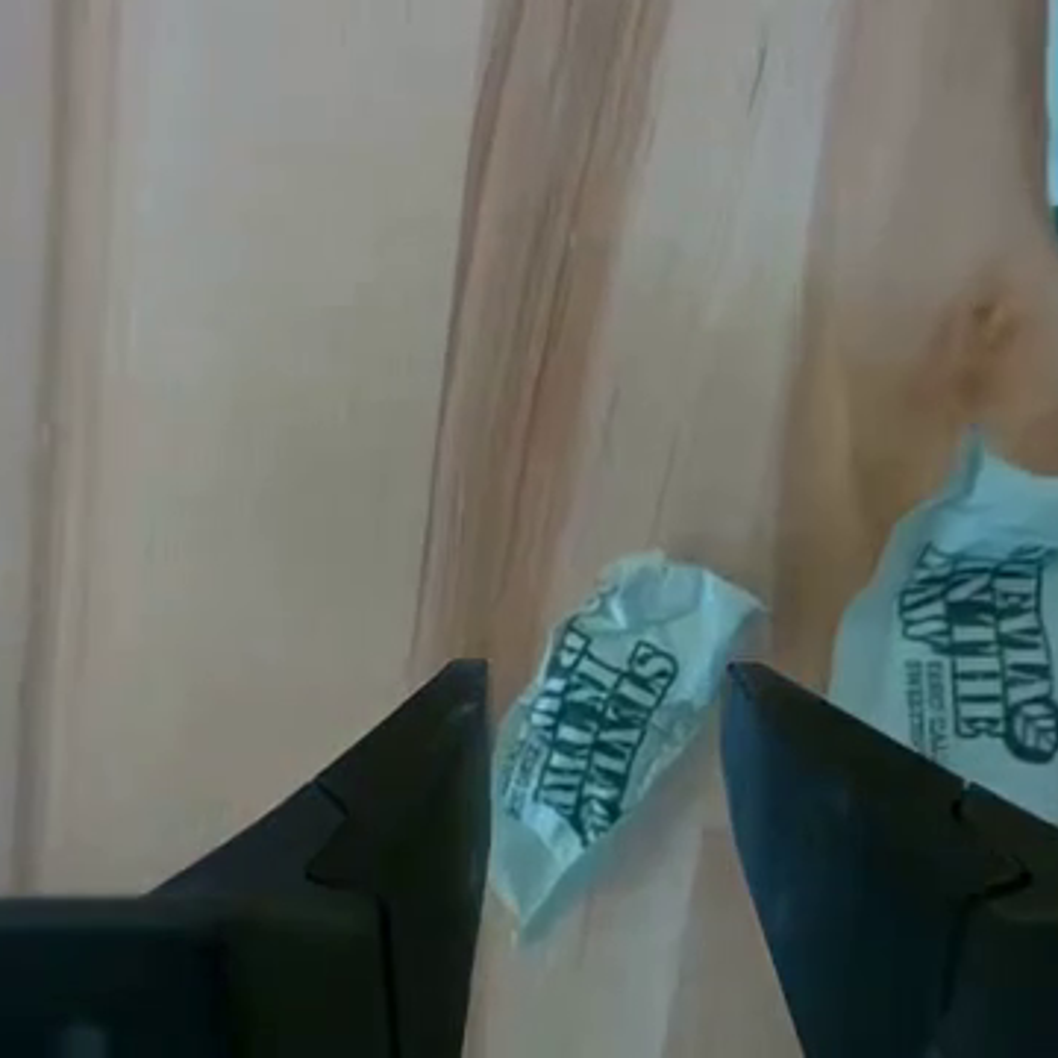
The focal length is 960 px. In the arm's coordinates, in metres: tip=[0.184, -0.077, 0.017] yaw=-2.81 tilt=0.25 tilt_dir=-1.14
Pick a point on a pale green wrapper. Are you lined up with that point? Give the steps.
Pale green wrapper: at (609, 709)
Where the gripper would land: (603, 673)
Offset right in the picture ≈ 0.000 m
Offset up in the picture ≈ -0.005 m
Picture right, in the arm's axes = (cos(yaw), sin(yaw)) = (cos(-2.81), sin(-2.81)) = (-0.946, -0.326)
Picture up, in the arm's axes = (-sin(yaw), cos(yaw)) = (0.326, -0.946)
Move = offset right × picture right + offset up × picture up = 0.000 × (-0.946, -0.326) + (-0.005) × (0.326, -0.946) = (-0.002, 0.005) m
New position = tip + move = (0.184, -0.077) + (-0.002, 0.005) = (0.182, -0.072) m
Length of the move = √((-0.002)² + 0.005²) = 0.005 m
Lined up (within 0.02 m)? 0.005 < 0.02, so yes
